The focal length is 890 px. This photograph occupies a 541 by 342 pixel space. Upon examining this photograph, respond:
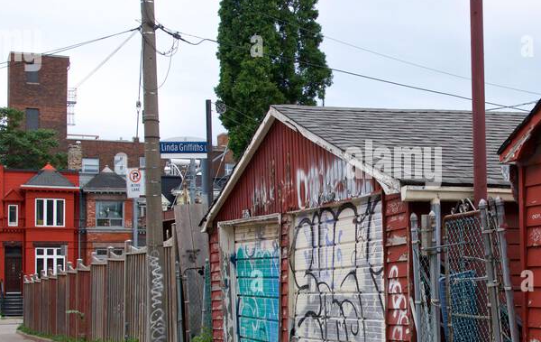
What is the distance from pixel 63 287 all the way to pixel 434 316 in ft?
67.6

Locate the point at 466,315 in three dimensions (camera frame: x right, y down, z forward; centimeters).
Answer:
(192, 142, 856)

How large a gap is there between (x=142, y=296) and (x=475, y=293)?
1109 cm

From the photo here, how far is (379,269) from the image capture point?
32.6 ft

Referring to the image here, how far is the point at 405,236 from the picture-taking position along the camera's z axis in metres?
9.31

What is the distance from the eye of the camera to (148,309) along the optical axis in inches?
701

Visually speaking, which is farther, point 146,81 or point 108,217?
point 108,217

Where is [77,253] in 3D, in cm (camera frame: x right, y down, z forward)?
(-1155, 499, 5568)

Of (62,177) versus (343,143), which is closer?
(343,143)

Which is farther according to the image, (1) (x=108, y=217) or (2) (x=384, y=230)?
(1) (x=108, y=217)

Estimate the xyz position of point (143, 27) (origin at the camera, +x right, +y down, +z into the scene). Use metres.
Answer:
(-2.27, -2.61, 16.82)

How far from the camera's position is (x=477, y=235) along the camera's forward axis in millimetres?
8444

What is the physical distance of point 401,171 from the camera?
947cm

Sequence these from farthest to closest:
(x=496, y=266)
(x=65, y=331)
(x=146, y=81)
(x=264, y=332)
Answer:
(x=65, y=331) > (x=146, y=81) > (x=264, y=332) > (x=496, y=266)

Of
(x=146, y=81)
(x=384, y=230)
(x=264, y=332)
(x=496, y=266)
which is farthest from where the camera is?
(x=146, y=81)

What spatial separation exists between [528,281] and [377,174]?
2435 mm

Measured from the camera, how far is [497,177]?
9430mm

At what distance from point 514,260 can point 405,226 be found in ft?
4.37

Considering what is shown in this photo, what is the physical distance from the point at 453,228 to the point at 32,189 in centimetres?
4895

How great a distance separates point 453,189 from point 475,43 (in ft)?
4.92

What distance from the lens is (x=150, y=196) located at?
16251 millimetres

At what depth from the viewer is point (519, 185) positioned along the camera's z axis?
303 inches

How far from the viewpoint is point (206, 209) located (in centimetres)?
1747
